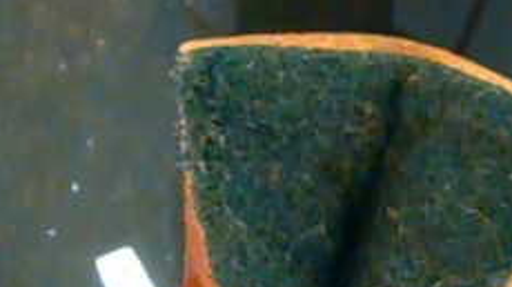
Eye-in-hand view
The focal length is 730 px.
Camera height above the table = 139 mm.
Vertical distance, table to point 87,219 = 0 mm.
